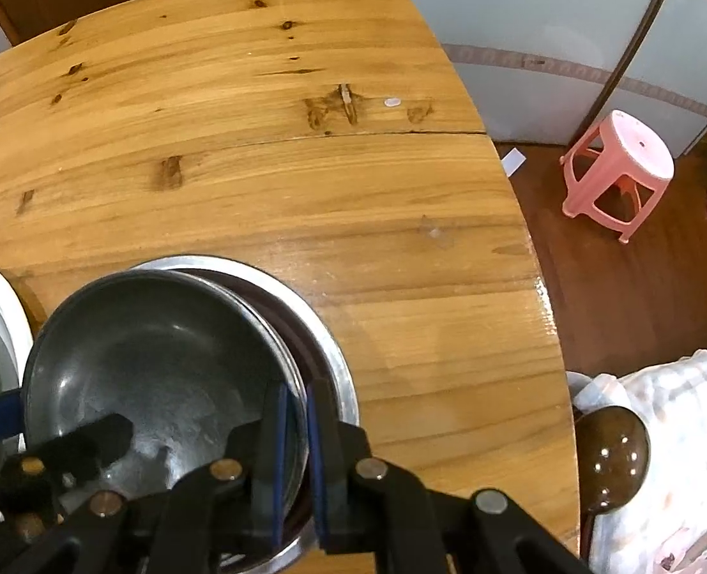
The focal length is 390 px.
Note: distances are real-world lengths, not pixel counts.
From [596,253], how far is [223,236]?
1182 mm

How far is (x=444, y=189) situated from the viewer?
0.830ft

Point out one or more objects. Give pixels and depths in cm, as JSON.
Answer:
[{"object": "dark steel bowl", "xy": [159, 362], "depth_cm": 13.6}, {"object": "pink stool", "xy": [619, 170], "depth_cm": 86.3}, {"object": "wooden table", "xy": [230, 119], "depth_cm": 26.6}]

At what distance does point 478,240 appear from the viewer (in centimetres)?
24.1

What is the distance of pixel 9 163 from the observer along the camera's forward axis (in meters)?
0.24

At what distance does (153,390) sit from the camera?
0.13 metres

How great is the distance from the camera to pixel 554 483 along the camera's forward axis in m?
0.19

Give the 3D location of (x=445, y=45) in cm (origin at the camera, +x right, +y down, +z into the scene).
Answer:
(23.9, -56.9, 78.4)

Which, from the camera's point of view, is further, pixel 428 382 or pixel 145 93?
pixel 145 93

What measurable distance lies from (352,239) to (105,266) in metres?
0.16

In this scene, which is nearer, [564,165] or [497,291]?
[497,291]

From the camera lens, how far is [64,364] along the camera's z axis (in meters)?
0.12

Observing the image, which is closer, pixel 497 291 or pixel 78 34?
pixel 497 291

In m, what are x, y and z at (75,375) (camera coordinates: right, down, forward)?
(-0.111, 0.037, 0.126)

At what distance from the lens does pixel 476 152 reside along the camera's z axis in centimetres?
26.8

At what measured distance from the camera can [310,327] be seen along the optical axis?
0.14 meters

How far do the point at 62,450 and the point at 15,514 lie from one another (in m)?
0.04

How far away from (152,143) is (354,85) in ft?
0.54
